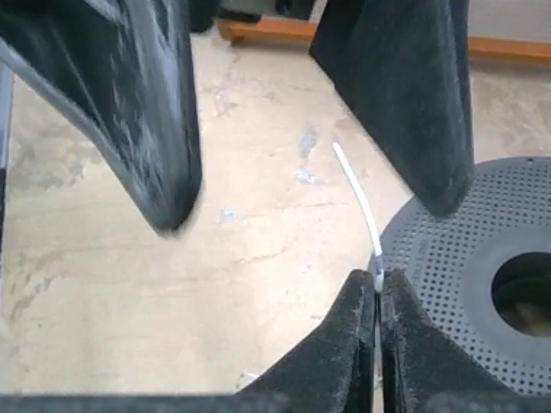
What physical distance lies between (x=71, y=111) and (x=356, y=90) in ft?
0.233

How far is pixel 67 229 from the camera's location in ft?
1.765

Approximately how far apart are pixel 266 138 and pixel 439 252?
231mm

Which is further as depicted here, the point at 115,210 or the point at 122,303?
the point at 115,210

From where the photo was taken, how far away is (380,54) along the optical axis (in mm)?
155

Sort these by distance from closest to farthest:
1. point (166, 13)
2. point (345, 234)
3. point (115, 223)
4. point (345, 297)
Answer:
point (166, 13) < point (345, 297) < point (345, 234) < point (115, 223)

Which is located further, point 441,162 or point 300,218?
point 300,218

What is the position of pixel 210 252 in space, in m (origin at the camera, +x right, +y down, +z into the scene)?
(-0.047, 0.035, 0.489)

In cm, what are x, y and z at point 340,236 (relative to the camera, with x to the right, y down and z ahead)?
(5.0, 2.2, 46.8)

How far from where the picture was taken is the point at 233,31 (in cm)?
62.0

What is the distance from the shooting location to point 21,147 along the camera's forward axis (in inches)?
24.17

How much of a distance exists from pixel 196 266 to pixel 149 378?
3.45 inches

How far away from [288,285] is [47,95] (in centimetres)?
33.5

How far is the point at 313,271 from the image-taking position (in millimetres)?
456

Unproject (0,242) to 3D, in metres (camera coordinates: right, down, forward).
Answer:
(-0.216, 0.029, 0.548)

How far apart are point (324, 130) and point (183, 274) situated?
0.168 metres

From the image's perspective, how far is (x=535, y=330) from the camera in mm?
363

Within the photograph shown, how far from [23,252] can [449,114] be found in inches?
18.27

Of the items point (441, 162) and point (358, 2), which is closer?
point (441, 162)

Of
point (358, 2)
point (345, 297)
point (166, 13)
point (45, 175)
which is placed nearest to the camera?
point (166, 13)

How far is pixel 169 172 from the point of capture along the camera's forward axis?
0.100m

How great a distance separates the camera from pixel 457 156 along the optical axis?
135 mm

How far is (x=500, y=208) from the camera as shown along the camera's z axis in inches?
14.50
